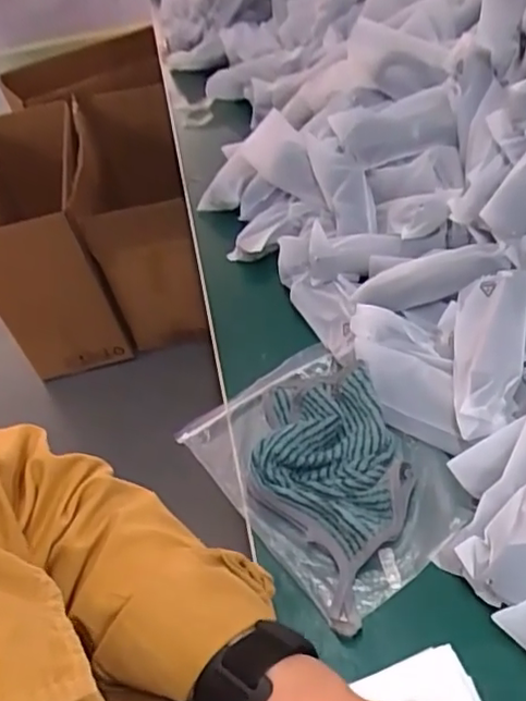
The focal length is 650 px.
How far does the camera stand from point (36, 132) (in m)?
1.91

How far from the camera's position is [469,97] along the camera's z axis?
2.024ft

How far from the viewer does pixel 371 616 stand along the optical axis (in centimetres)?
38.5

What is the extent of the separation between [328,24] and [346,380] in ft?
1.91

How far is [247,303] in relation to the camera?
0.71 metres

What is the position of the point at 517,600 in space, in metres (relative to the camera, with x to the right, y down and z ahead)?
(0.148, 0.145, 0.347)

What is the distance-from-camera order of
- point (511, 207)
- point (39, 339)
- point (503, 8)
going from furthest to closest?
point (39, 339) > point (503, 8) > point (511, 207)

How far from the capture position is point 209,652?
0.28 m

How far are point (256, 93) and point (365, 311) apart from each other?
0.49 meters

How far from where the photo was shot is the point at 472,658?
1.166 ft

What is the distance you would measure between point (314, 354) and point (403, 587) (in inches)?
8.89

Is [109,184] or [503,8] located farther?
[109,184]

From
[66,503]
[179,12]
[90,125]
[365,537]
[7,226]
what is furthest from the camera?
[90,125]

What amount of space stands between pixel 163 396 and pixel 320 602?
1383 millimetres

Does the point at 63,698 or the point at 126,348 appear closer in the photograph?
the point at 63,698

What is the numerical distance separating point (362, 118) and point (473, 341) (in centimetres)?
29.7

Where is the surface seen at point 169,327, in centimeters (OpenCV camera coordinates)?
(-22.6, -4.7, 168.2)

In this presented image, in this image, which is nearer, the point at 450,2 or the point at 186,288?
the point at 450,2

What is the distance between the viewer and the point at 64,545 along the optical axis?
326 mm

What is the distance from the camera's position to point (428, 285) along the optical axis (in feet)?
1.74

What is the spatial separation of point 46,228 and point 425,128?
111.5 centimetres

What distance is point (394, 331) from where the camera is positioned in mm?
514

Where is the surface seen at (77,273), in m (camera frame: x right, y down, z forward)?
(-0.422, -0.165, 1.619)
